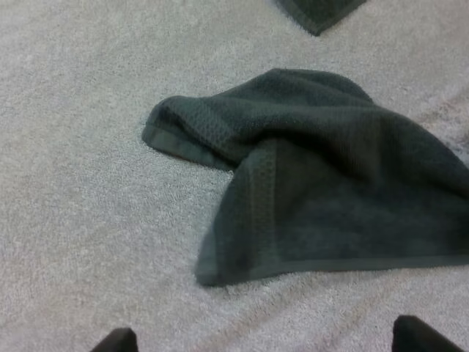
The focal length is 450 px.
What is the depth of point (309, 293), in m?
0.346
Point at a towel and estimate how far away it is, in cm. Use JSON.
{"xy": [322, 184], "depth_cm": 37.2}
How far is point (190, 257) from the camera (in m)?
0.333
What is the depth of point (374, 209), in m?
0.375
